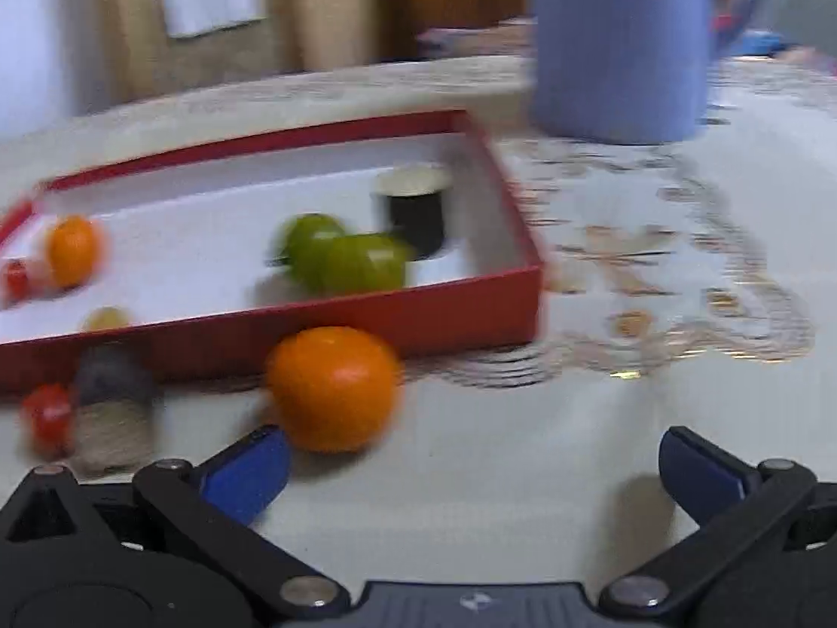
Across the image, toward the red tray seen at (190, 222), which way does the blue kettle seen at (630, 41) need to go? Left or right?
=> left
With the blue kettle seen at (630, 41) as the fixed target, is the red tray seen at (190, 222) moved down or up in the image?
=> up
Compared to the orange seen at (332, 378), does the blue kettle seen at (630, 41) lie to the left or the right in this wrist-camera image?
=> right
